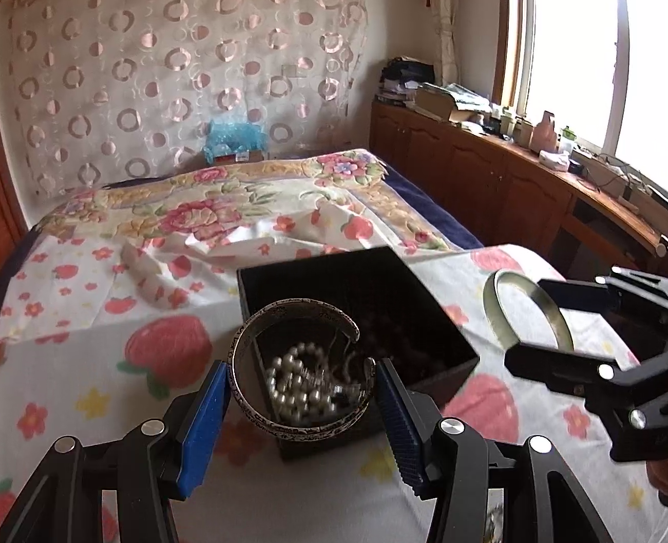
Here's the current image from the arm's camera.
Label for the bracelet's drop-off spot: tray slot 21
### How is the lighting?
Bright daylight comes through the window on the right, which looks overexposed.

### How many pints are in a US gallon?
8 pints

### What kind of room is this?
A bedroom

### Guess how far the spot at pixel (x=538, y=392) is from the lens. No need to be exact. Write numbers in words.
Two hundred nineteen millimetres

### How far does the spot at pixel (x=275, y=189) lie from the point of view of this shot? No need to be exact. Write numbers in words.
One thousand one hundred twenty-eight millimetres

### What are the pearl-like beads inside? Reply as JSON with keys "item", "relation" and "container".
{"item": "pearl-like beads", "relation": "in", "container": "black box"}

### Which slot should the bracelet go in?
Tray slot 21

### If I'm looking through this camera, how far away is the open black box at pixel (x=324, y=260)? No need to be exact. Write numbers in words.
Two hundred forty-two millimetres

